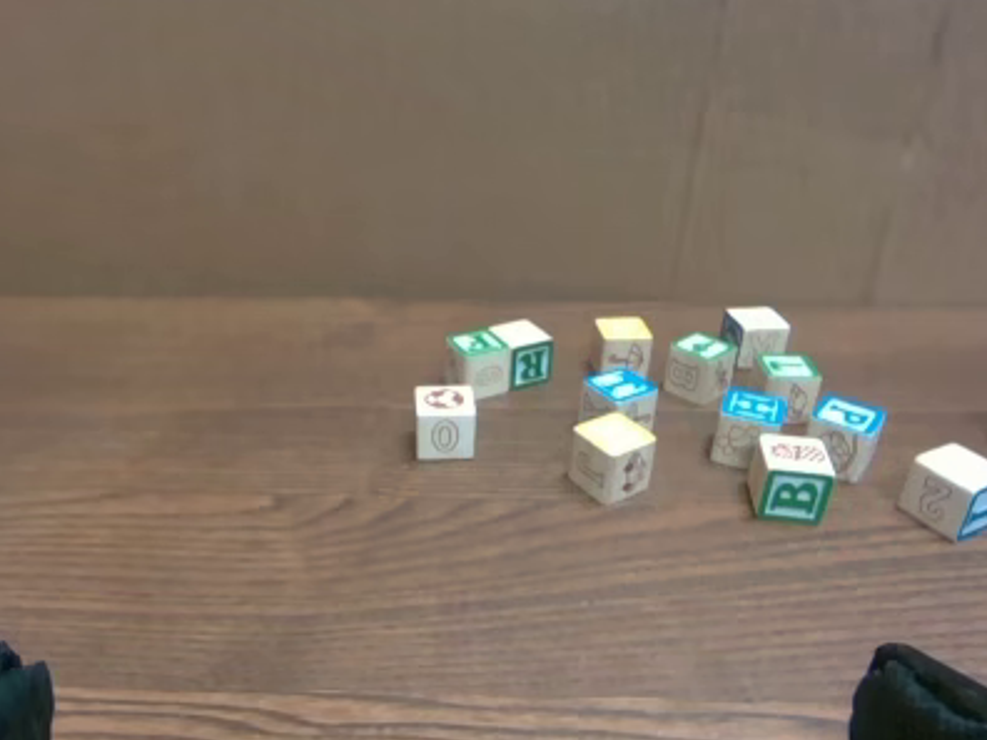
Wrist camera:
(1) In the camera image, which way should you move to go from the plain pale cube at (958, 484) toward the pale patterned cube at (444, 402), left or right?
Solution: left
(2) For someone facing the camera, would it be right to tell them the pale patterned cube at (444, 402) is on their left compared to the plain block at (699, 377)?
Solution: no
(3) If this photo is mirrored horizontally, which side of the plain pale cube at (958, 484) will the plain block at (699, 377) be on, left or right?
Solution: right
